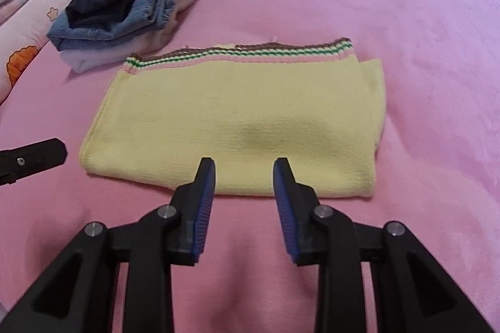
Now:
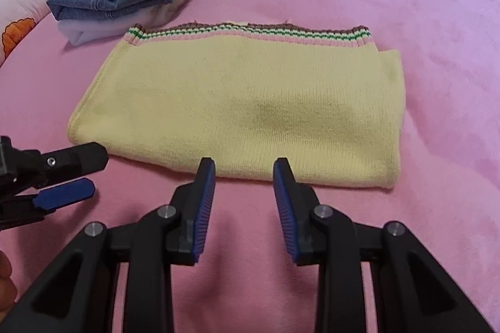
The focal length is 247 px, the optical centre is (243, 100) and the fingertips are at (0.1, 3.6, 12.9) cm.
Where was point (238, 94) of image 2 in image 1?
[227, 118]
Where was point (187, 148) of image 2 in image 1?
[185, 171]
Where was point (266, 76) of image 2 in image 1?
[251, 98]
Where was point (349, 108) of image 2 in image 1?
[327, 124]
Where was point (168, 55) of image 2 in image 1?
[164, 83]
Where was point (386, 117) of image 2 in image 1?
[362, 130]
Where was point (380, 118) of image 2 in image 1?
[356, 132]
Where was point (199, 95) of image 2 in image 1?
[192, 119]
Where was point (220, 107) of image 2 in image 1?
[212, 130]
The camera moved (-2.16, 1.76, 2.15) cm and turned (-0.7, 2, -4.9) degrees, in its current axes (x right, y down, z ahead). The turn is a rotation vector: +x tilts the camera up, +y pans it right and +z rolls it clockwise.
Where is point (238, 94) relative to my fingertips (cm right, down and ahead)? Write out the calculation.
In image 1: (227, 118)
Lens distortion: small
Corrected for the turn = (227, 118) rotated by (0.7, -2, 4.9) degrees = (217, 113)
Parallax in x = 217 - 238 = -21 px
Pixels from centre = 217 - 243 = -26 px
Depth = (focal length * move right - pixels from centre * move ahead) / parallax = (247 * (-2.16) - (-26) * 2.15) / (-21) = (-533.52 - (-55.9)) / (-21) = -477.62 / (-21) = 22.7 cm
Right of the camera = (x - centre x) * depth / focal length = (238 - 243) * 22.7 / 247 = -0.5 cm
Down from the camera = (y - centre y) * depth / focal length = (94 - 100) * 22.7 / 247 = -0.6 cm
Offset = (right, down, depth) - fingertips = (-0.5, -0.6, 22.7) - (0.1, 3.6, 12.9) = (-0.6, -4.2, 9.8) cm
Between the fingers? no
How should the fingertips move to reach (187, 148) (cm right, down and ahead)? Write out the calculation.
In image 1: (185, 171)
Lens distortion: too large to triangulate
Estimated depth ≈ 19.8 cm
Right of the camera ≈ -4.6 cm
Down from the camera ≈ 4.0 cm
Offset = (right, down, depth) - fingertips = (-4.6, 4.0, 19.8) - (0.1, 3.6, 12.9) = (-4.7, 0.4, 6.9) cm
Between the fingers? no
